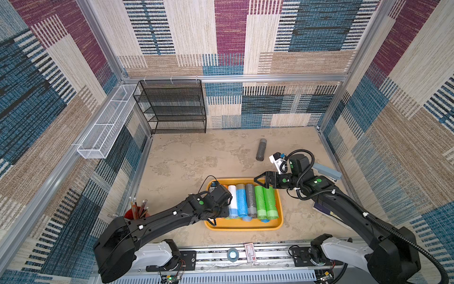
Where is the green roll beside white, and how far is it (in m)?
(261, 209), 0.807 m
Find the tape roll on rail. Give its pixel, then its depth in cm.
(233, 259), 74.5 cm
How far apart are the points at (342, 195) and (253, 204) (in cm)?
38.3
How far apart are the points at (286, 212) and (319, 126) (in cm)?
69.2
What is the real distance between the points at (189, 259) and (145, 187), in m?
0.443
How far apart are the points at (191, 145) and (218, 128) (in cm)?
23.1
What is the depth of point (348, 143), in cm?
99.5
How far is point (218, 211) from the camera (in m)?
0.690
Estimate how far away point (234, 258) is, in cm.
75.1
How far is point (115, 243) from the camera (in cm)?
45.2
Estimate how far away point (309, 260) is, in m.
0.742
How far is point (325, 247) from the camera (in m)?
0.631
